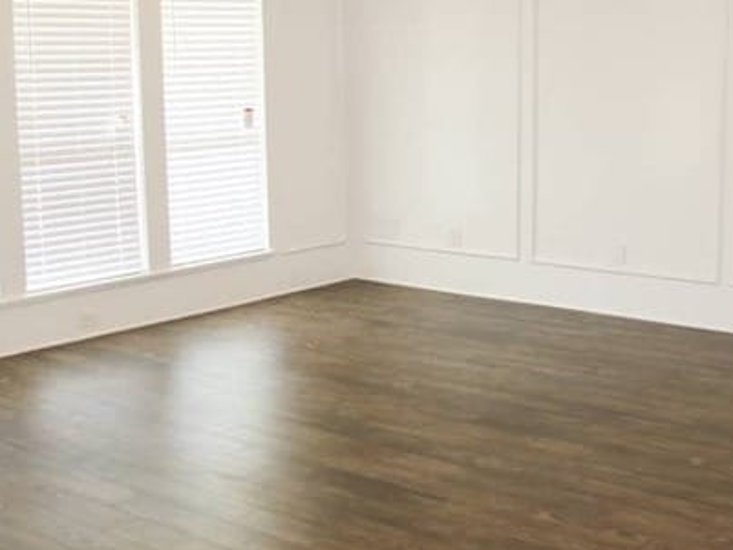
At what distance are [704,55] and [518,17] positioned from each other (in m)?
1.21

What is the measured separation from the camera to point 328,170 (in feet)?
26.8

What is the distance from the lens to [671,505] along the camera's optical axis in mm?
4240

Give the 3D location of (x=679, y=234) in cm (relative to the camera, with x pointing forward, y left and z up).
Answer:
(690, -177, 23)

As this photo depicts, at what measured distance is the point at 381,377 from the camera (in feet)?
19.4

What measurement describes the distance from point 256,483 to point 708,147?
11.6 ft

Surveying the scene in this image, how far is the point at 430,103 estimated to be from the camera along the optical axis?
7.86m

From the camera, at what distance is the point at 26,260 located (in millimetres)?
6371

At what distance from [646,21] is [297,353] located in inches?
107

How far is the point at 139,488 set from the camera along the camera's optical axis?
442cm

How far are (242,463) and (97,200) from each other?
255cm

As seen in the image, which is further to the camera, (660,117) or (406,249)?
(406,249)

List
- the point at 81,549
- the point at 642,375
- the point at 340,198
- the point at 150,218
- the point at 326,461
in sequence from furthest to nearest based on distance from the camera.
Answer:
1. the point at 340,198
2. the point at 150,218
3. the point at 642,375
4. the point at 326,461
5. the point at 81,549

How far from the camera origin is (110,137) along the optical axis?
673cm

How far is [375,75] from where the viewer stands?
26.6ft

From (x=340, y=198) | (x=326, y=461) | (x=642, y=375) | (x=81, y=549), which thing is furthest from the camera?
(x=340, y=198)

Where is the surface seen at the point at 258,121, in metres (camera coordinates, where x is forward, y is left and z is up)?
(7.63, 0.69, 0.98)

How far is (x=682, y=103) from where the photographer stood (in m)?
6.79

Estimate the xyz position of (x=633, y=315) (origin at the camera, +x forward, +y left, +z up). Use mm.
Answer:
(7120, -1560, -235)

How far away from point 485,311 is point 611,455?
2649mm

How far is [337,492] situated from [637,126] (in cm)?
351

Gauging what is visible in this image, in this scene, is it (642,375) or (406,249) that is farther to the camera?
(406,249)

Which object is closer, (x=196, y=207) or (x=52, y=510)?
(x=52, y=510)
